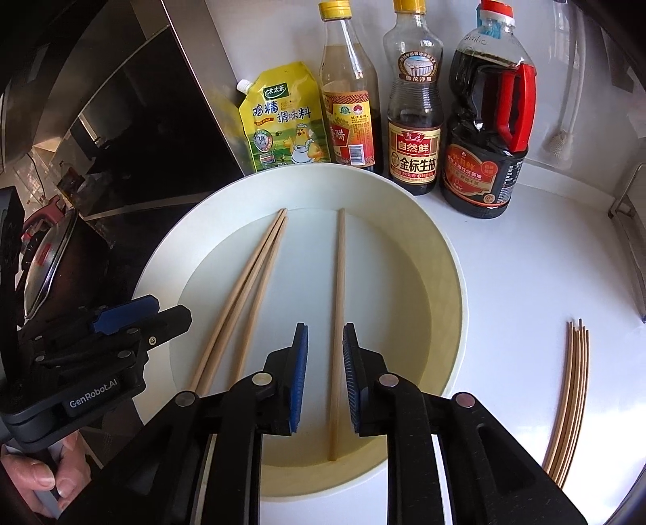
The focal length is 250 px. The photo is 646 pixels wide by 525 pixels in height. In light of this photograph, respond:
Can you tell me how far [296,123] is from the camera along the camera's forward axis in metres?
0.291

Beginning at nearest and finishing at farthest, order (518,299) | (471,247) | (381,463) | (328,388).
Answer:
(381,463), (328,388), (518,299), (471,247)

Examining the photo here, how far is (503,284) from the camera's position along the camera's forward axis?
209mm

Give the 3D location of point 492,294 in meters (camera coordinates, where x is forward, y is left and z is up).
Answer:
(0.208, -0.169, -0.019)

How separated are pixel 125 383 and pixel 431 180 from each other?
33.2 cm

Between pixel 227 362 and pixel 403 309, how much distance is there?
160mm

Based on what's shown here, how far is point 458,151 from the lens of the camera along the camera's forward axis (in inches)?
8.26

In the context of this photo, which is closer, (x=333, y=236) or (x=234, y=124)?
(x=333, y=236)

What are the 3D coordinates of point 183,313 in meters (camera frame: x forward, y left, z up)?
(0.139, 0.090, -0.024)

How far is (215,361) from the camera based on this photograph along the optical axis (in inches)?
7.87

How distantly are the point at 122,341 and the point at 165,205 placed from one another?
43.4cm

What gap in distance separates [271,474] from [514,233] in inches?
13.70

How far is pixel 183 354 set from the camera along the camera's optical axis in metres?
0.212

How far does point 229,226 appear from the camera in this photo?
274 mm

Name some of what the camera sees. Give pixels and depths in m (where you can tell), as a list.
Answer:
- red handle [526, 108]
- soy sauce bottle [414, 113]: 0.205 m

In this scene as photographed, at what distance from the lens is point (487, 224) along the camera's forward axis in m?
0.250

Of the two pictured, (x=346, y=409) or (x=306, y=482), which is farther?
(x=346, y=409)

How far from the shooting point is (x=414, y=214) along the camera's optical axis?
0.186 metres
